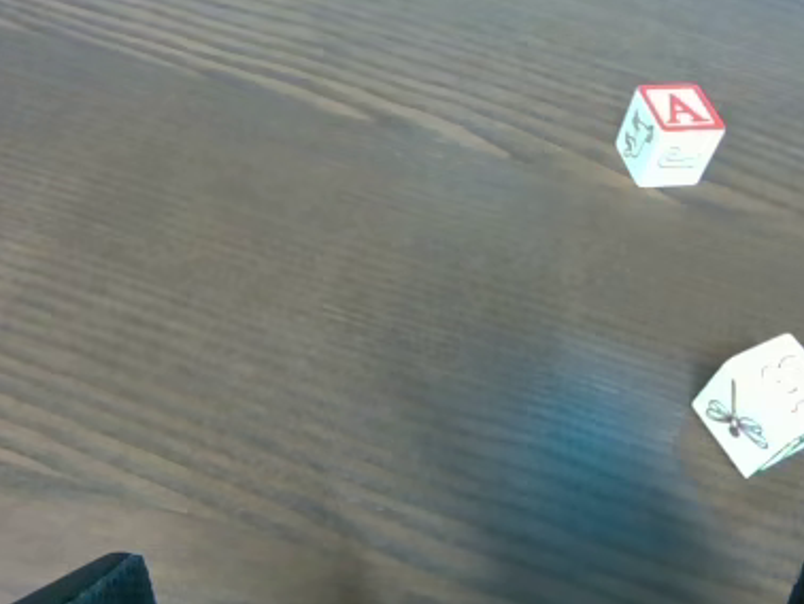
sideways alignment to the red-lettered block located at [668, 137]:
right 0.082 m
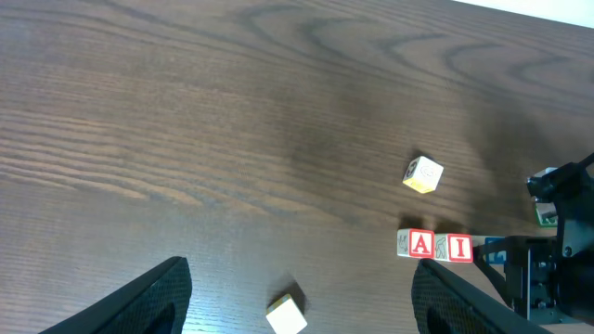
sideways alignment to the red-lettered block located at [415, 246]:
right 0.126 m
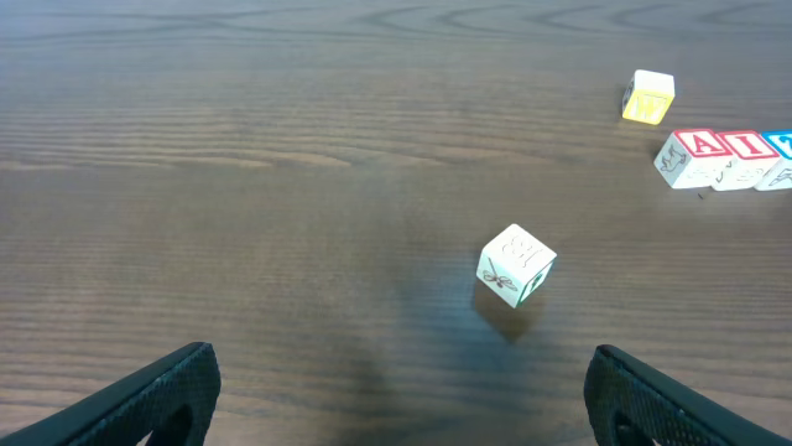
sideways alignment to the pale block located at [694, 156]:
right 0.201 m
